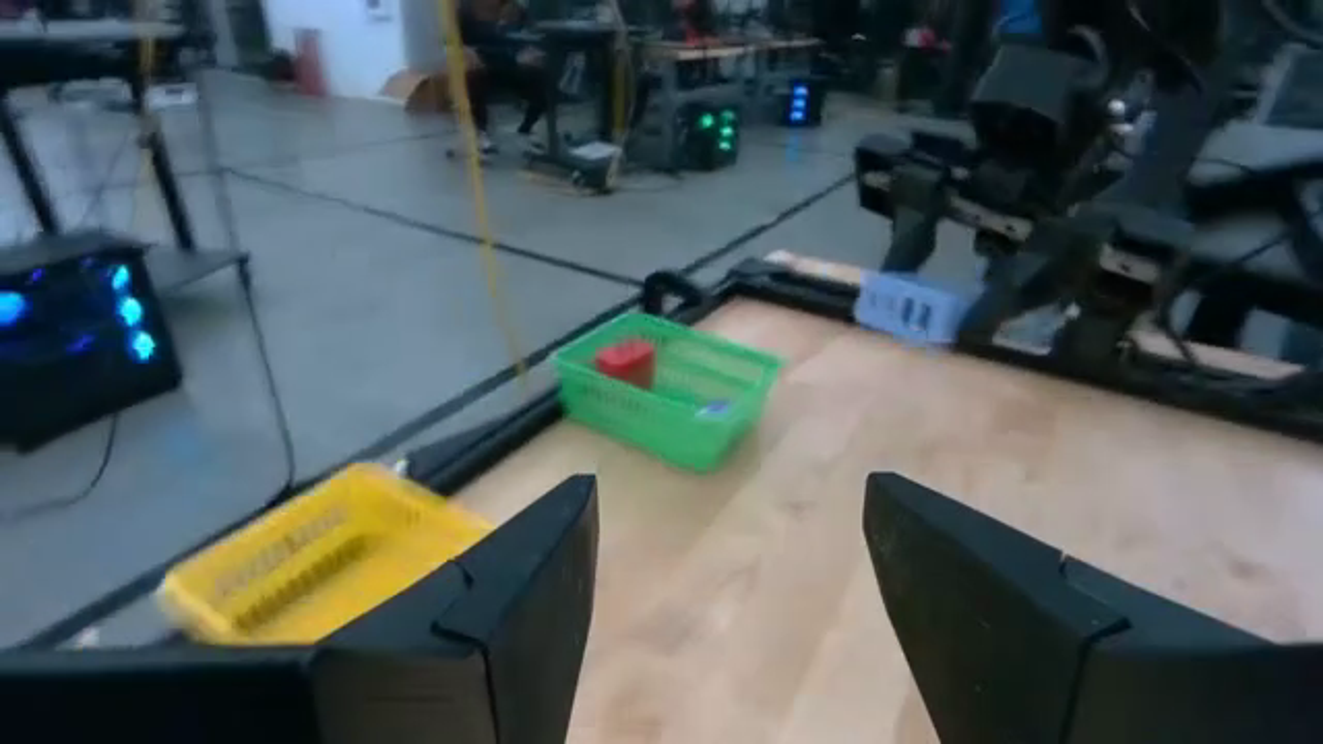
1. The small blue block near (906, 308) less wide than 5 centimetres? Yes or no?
Yes
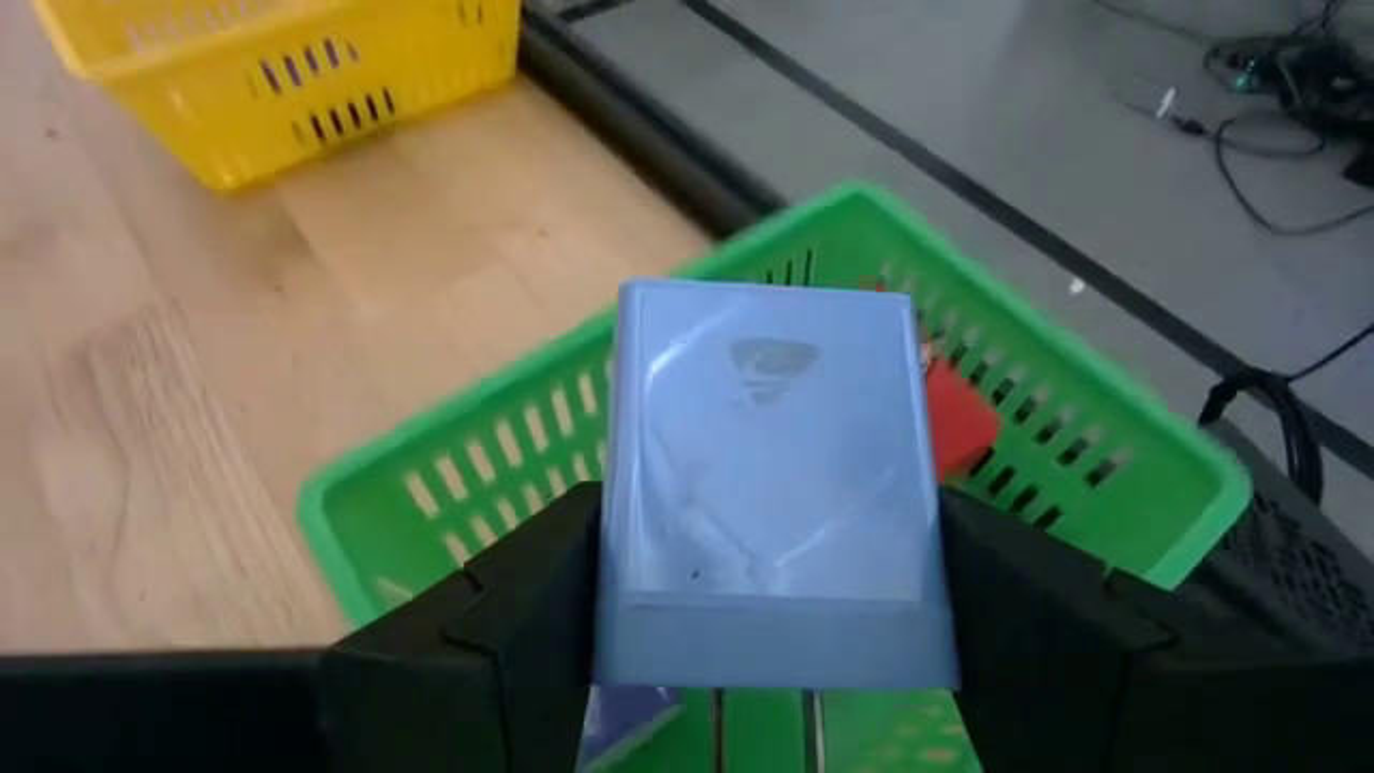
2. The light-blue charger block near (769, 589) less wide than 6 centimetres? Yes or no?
Yes
